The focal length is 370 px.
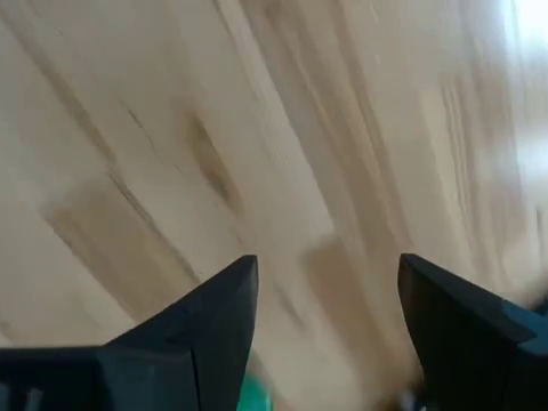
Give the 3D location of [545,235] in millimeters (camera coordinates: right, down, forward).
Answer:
(265, 29, 343)

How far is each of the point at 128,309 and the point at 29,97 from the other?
0.122 metres

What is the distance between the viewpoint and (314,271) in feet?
0.850

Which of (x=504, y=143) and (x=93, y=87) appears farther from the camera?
(x=504, y=143)

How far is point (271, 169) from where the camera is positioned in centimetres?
22.4

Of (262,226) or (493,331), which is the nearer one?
(493,331)

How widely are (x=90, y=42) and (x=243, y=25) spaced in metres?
0.073

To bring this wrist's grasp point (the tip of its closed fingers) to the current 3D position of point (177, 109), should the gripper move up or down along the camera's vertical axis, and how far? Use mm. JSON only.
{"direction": "up", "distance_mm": 69}

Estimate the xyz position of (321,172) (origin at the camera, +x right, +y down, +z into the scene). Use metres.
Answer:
(0.031, -0.021, 0.236)

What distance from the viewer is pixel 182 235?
218 millimetres

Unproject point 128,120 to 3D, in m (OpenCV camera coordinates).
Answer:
(-0.072, -0.042, 0.189)

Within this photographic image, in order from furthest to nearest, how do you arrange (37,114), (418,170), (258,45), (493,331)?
(418,170)
(258,45)
(37,114)
(493,331)

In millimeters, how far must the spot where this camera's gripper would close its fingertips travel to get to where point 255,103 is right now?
128

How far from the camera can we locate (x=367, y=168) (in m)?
0.247

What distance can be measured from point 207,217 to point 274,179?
1.81 inches

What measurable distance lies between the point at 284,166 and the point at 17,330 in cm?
17.0

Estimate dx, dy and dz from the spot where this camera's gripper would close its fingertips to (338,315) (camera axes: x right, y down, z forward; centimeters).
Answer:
(3.2, 6.5, 17.2)

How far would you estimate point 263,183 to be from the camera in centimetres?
22.5

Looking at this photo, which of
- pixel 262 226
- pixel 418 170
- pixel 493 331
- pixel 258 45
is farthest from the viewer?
pixel 418 170

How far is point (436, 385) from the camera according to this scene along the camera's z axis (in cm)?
8.1

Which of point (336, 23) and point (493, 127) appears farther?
point (493, 127)

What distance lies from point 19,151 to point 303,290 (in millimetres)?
182

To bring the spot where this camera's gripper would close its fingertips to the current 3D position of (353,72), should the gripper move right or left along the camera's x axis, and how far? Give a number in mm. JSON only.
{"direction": "right", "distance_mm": 31}

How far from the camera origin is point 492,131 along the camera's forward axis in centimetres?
27.7

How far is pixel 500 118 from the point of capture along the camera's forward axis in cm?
27.5

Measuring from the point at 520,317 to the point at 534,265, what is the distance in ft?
1.191

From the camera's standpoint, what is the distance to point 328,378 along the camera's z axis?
29.8cm
